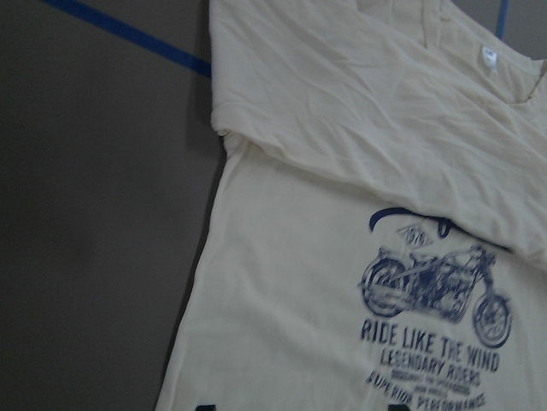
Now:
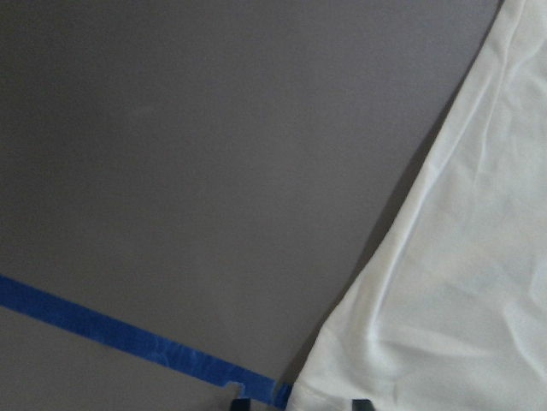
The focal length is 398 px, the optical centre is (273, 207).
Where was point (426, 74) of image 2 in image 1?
out of view
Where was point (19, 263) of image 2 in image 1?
out of view
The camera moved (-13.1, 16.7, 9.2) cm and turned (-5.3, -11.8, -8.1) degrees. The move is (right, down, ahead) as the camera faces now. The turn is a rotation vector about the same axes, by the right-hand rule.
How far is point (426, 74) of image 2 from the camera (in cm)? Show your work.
Same point in image 1: out of view, so can't triangulate
Estimated depth: about 16.5 cm
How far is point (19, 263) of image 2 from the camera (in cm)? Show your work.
Same point in image 1: out of view, so can't triangulate
Estimated depth: about 13.8 cm
